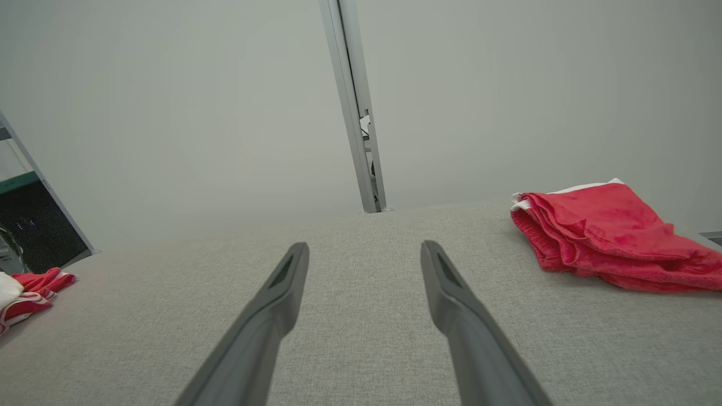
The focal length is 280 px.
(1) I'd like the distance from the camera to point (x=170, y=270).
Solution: 41 cm.
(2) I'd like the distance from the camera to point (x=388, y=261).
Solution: 32 cm.
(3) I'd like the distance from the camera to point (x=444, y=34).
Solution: 59 cm.
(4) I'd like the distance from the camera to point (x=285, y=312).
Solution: 8 cm.
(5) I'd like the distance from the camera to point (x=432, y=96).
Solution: 64 cm.
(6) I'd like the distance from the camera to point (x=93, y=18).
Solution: 63 cm.
